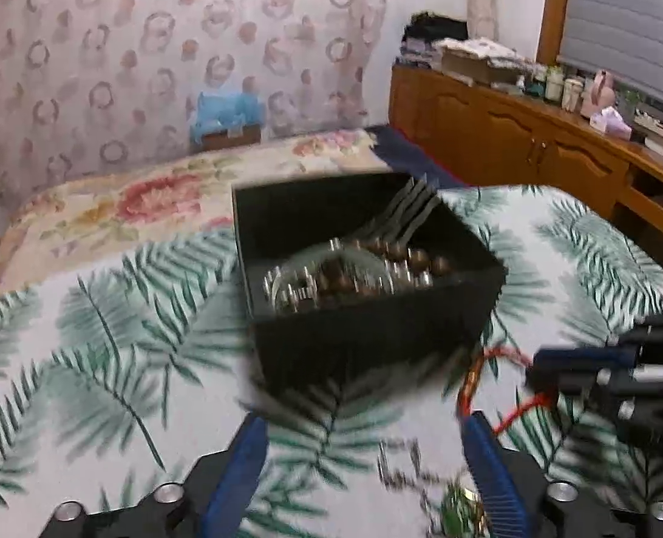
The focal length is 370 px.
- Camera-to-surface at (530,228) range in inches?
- 12.6 inches
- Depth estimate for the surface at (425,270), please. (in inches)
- 8.4 inches
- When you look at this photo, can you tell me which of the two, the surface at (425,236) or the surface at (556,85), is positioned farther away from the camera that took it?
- the surface at (556,85)
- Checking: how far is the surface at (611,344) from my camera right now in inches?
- 6.2 inches
